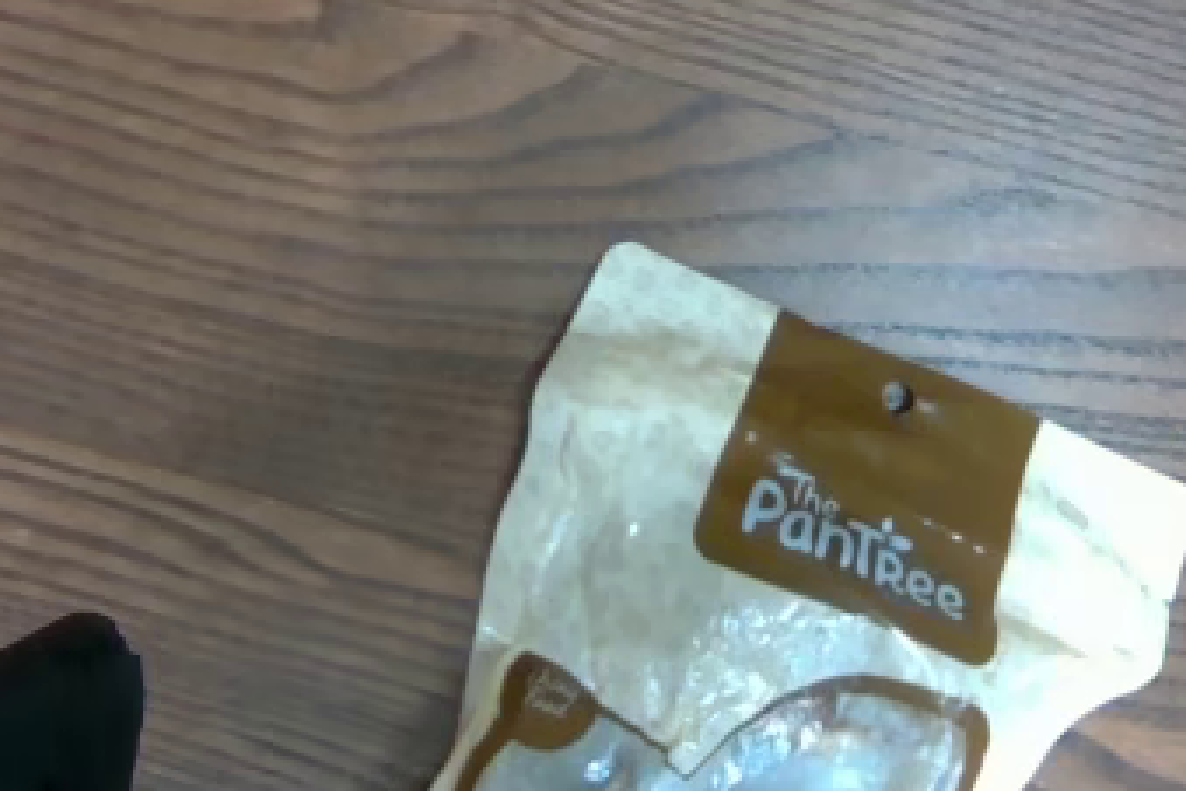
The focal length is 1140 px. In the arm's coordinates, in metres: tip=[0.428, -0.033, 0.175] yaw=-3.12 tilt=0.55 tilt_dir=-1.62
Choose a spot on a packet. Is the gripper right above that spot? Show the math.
Packet: at (834, 572)
Spot straight below the gripper: (687, 486)
Gap right in the picture: about 0.035 m
Gap up in the picture: about -0.019 m
Picture right, in the arm's axes = (cos(yaw), sin(yaw)) = (cos(-3.12), sin(-3.12)) = (-1.000, -0.022)
Picture up, in the arm's axes = (-sin(yaw), cos(yaw)) = (0.022, -1.000)
Move = gap right * picture right + gap up * picture up = 0.035 * (-1.000, -0.022) + (-0.019) * (0.022, -1.000) = (-0.035, 0.018) m
New position = tip + move = (0.428, -0.033) + (-0.035, 0.018) = (0.393, -0.015) m
Distance to move = sqrt((-0.035)^2 + 0.018^2) = 0.039 m
Lined up (within 0.02 m)? 0.039 >= 0.02, so no
